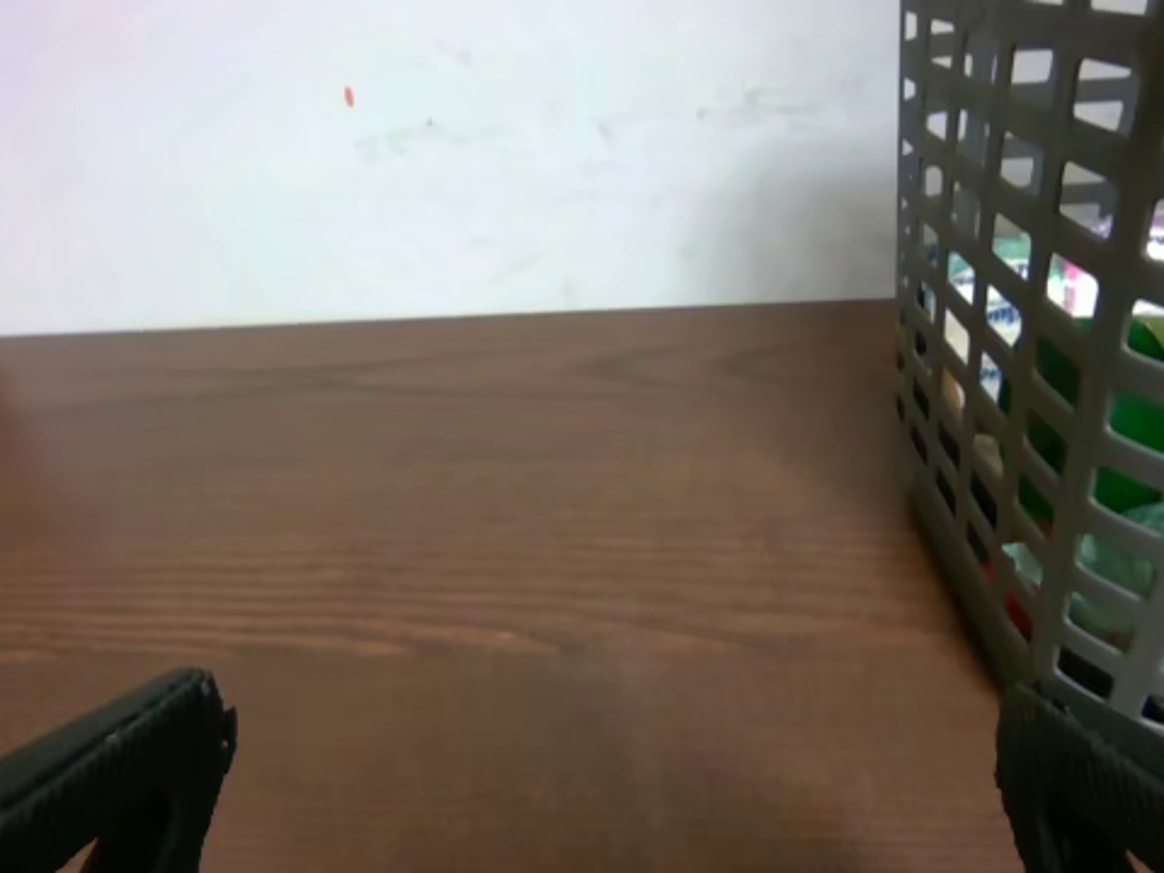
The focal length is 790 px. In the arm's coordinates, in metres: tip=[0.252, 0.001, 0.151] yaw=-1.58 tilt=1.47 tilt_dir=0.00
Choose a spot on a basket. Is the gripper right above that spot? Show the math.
Basket: pixel (1116, 364)
Spot straight below the gripper: below the image
Offset right in the image ≈ 0.119 m
Offset up in the image ≈ 0.103 m
Image right, in the arm's axes = (cos(yaw), sin(yaw)) = (cos(-1.58), sin(-1.58)) = (-0.009, -1.000)
Image up, in the arm's axes = (-sin(yaw), cos(yaw)) = (1.000, -0.009)
Move = offset right · image right + offset up · image up = 0.119 · (-0.009, -1.000) + 0.103 · (1.000, -0.009) = (0.102, -0.120) m
Goal = tip + move = (0.252, 0.001) + (0.102, -0.120) = (0.354, -0.119) m
Distance to move = √(0.102² + (-0.120)²) = 0.157 m
Lined up (within 0.02 m)? 0.157 ≥ 0.02, so no
